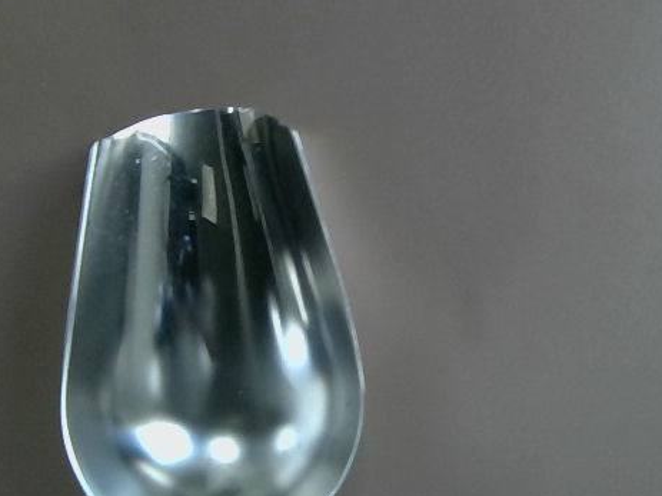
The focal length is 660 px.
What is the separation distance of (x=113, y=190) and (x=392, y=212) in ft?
0.331

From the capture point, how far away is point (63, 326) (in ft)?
0.861

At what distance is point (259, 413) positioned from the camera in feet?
0.770

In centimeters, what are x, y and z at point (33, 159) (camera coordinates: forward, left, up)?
(25.7, 11.3, 3.4)

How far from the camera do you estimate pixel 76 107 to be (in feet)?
0.830

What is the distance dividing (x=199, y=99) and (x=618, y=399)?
19.3cm

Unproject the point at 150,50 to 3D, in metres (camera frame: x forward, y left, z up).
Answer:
(0.248, 0.067, 0.073)

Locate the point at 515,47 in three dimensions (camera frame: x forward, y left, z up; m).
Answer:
(0.236, -0.067, 0.072)

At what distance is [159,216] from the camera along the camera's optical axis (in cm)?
23.6

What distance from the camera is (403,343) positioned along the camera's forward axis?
9.86 inches

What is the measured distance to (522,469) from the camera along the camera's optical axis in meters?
0.251

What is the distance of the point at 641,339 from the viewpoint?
0.242 meters

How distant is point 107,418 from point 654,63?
232mm

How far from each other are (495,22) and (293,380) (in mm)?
148

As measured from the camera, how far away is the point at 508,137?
24.0 centimetres

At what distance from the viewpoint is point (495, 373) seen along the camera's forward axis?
0.815 ft

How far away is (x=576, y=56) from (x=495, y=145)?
4.2 centimetres

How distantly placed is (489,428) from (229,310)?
0.109 m

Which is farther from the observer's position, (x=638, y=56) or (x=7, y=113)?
(x=7, y=113)
